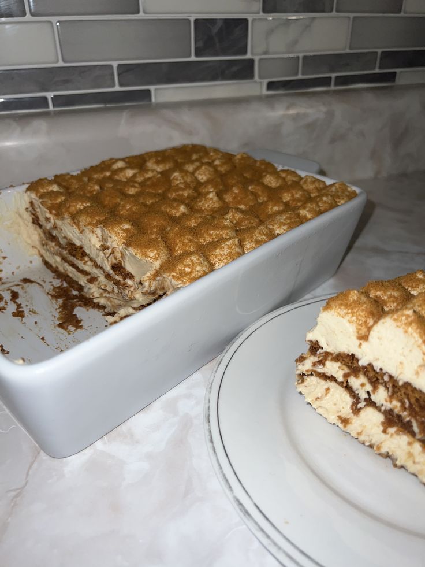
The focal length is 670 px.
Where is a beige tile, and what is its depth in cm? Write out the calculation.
Location: (207, 92)
Endpoints: (155, 95), (260, 88)
Apparent size = sqrt((260 - 155)^2 + (95 - 88)^2) = 105 px
Physical size ≈ 10.8 cm
Distance from the camera = focal length * physical size / apparent size = 670 * 10.8 / 105 = 68.9 cm
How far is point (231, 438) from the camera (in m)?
0.400
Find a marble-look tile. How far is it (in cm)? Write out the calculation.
Location: (185, 71)
Endpoints: (118, 75), (253, 68)
Apparent size = sqrt((253 - 118)^2 + (75 - 68)^2) = 135 px
Physical size ≈ 13.3 cm
Distance from the camera = focal length * physical size / apparent size = 670 * 13.3 / 135 = 66.0 cm
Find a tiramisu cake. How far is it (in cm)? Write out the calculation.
Location: (164, 219)
Endpoints: (30, 242), (351, 189)
Apparent size = sqrt((351 - 30)^2 + (242 - 189)^2) = 325 px
Physical size ≈ 25.8 cm
Distance from the camera = focal length * physical size / apparent size = 670 * 25.8 / 325 = 53.2 cm
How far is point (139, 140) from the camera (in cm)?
64.3
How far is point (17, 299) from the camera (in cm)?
53.1
